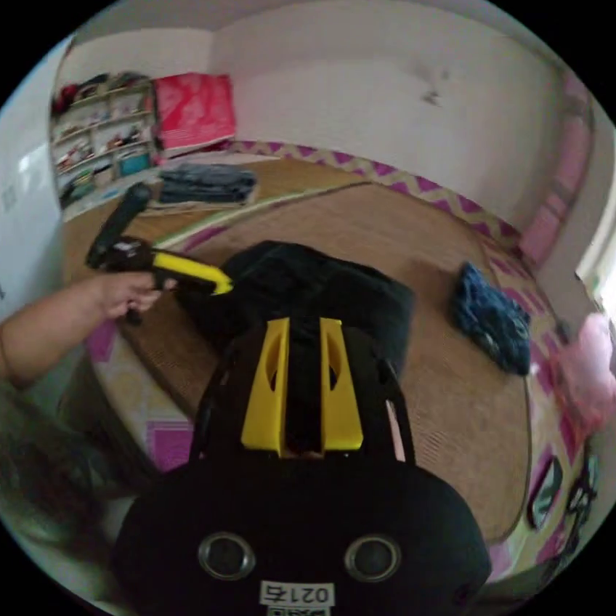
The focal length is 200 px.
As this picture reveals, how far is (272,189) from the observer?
0.912 metres

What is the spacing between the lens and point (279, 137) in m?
1.717

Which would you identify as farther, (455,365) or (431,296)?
(431,296)

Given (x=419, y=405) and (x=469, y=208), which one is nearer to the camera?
(x=419, y=405)

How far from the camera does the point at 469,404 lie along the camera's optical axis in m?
0.296

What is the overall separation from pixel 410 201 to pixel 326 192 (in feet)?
2.306

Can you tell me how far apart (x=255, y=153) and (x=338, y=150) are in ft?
3.264

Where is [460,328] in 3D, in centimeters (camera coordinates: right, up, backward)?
(38.4, -4.7, -43.5)

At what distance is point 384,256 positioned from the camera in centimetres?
61.2

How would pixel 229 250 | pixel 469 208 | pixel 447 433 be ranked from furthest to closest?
pixel 469 208
pixel 229 250
pixel 447 433

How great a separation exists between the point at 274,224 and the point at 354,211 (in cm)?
41.2

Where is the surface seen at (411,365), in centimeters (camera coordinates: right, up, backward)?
(19.3, -10.5, -34.4)

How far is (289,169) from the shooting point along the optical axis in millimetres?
1310

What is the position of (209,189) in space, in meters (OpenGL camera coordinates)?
(-0.349, 0.427, -0.621)

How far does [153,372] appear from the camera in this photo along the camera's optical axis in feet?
0.886

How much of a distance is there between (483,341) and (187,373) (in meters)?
0.630

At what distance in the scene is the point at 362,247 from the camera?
626mm

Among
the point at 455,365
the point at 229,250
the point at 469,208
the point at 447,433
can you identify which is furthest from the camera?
the point at 469,208

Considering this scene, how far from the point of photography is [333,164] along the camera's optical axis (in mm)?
1678

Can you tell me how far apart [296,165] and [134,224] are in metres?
1.380

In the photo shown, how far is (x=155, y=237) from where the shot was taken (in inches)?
19.85

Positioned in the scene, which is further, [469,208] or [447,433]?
[469,208]

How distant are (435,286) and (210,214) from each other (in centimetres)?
76.2
